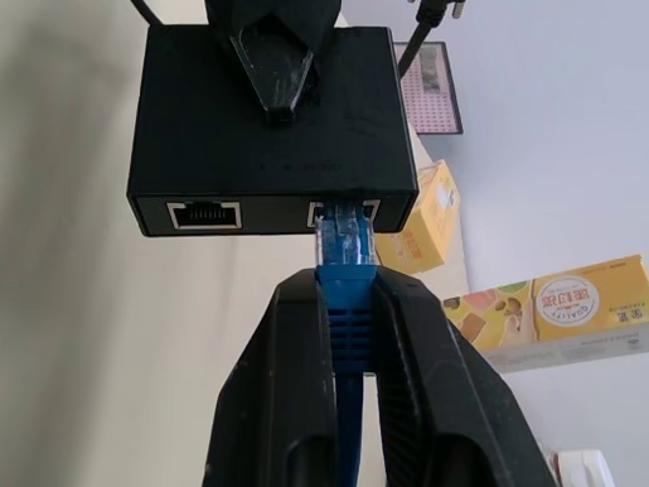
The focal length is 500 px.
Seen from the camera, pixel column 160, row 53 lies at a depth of 11.5 centimetres.
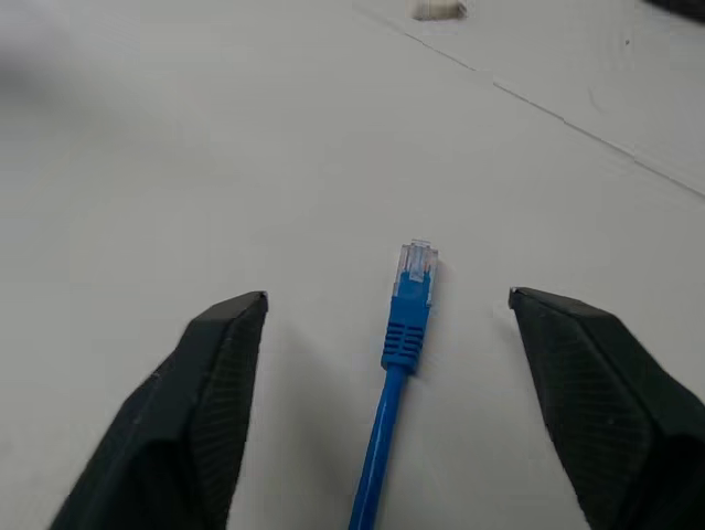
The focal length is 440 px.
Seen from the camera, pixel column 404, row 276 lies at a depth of 13.7 centimetres.
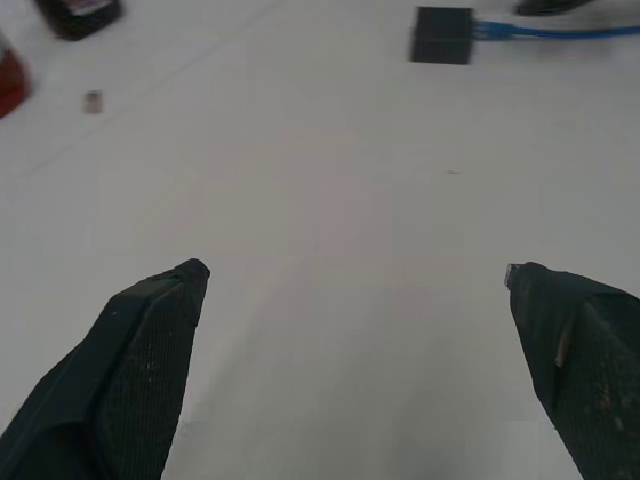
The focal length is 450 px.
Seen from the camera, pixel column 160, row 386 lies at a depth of 7.5 centimetres.
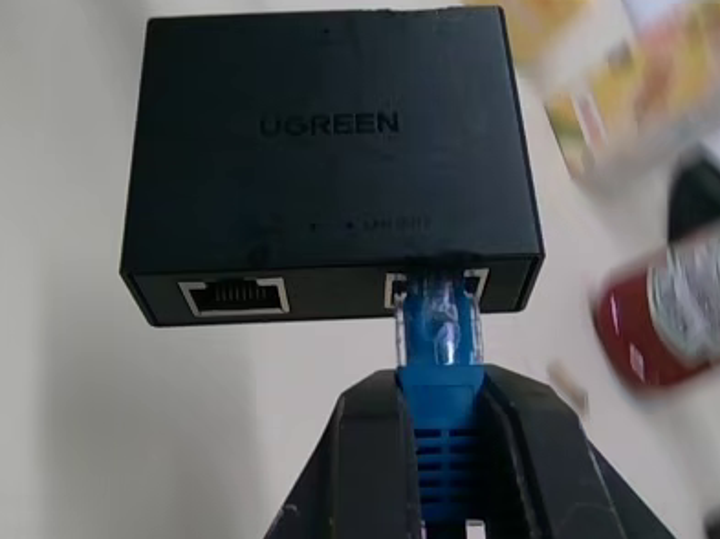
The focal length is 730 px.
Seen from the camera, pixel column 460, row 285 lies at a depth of 10.4 centimetres.
